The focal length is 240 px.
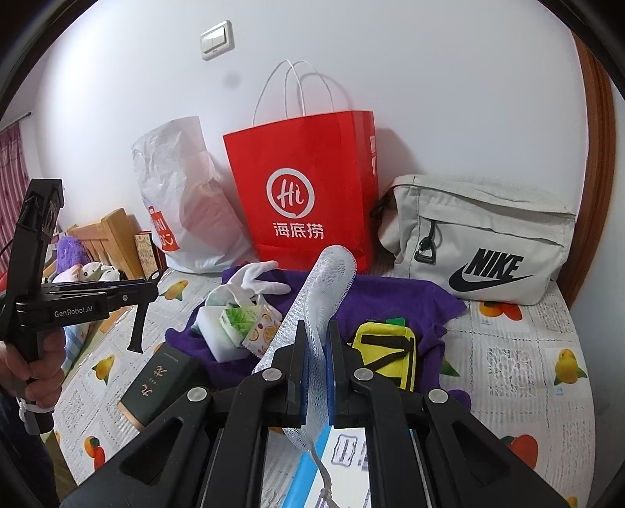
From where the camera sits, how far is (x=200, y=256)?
17.57 inches

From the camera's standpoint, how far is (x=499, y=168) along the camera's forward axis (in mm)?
326

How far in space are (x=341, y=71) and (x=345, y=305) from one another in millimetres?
411

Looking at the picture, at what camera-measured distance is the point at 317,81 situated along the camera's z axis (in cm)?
35.1

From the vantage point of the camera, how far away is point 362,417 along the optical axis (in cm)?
6.2

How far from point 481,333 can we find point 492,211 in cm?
17.4

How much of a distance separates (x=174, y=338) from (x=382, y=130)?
47.5 cm

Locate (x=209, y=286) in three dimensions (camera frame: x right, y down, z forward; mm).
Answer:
(-224, 42, 461)

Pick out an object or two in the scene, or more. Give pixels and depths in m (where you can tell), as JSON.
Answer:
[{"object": "small fruit-patterned packet", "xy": [260, 332], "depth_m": 0.286}, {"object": "white mesh pouch", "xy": [324, 289]}, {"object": "grey Nike bag", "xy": [481, 238], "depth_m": 0.279}, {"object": "fruit-print cover", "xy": [520, 352]}, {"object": "white sponge block", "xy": [213, 332], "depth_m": 0.284}]

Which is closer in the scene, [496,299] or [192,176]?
[496,299]

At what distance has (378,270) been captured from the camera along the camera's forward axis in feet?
1.426

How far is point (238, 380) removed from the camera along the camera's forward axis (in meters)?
0.242

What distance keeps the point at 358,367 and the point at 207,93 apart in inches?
24.23

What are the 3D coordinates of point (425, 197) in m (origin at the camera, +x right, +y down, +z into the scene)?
(0.153, -0.097, 0.309)

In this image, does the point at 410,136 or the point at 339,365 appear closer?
the point at 339,365

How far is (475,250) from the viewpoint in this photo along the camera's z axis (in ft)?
0.939

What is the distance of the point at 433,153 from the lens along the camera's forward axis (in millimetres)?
364

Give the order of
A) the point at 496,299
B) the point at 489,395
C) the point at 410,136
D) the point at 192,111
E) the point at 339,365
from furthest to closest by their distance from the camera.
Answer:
the point at 192,111 > the point at 410,136 > the point at 496,299 > the point at 489,395 > the point at 339,365
